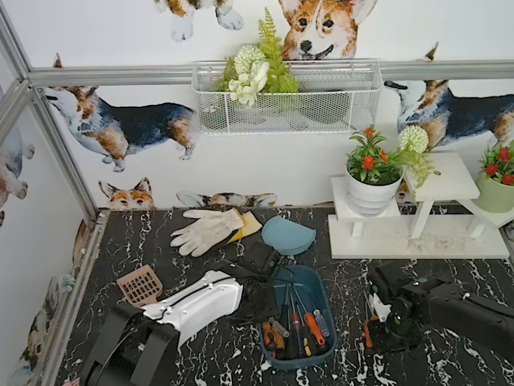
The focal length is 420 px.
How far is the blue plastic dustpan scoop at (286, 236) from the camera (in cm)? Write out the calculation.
Edges: (263, 227), (309, 246)
Actual size ≈ 14.3 cm
Size in pixels = sqrt((309 - 263)^2 + (246 - 227)^2) = 50 px
Depth = focal length * actual size / size in pixels = 420 * 14.3 / 50 = 120.1 cm
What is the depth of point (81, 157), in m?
1.124
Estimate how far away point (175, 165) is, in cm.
115.8
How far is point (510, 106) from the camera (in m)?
1.043
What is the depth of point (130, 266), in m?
1.109
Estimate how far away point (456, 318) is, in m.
0.609
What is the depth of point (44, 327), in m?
1.023
